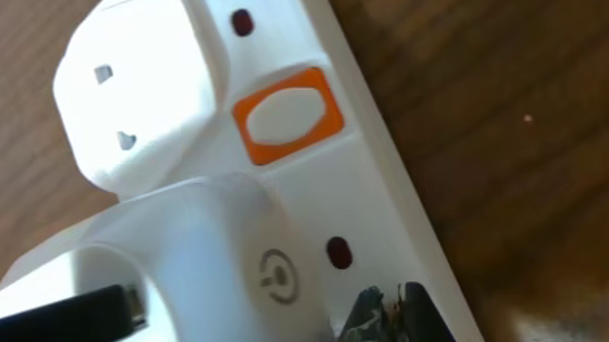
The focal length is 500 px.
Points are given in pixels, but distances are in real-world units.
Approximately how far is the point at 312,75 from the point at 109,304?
59 millimetres

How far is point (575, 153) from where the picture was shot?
0.10m

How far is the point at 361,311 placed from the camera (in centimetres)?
8.4

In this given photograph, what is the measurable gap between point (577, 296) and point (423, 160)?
4.4cm

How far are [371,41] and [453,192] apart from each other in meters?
0.04

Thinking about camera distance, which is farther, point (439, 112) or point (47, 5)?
point (47, 5)

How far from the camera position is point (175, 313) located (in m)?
0.08

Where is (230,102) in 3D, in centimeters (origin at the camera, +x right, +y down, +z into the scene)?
(-1.6, -1.5, 11.4)

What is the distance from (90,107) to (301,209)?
6.2cm

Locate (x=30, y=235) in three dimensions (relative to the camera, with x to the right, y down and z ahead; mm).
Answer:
(-96, 23, 194)

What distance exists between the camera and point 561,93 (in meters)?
0.10

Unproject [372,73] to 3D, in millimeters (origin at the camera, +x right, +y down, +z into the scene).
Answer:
(17, -24, 122)

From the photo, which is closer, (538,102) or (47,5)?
(538,102)

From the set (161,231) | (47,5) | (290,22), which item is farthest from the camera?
(47,5)

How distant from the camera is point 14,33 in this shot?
0.19 metres

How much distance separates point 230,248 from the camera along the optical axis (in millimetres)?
82

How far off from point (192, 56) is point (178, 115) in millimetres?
14

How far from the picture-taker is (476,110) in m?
0.11

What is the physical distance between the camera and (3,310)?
0.10 meters

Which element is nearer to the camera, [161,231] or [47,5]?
[161,231]

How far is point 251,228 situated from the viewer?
8.6 centimetres

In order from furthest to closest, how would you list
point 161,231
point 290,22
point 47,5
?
point 47,5 > point 290,22 > point 161,231
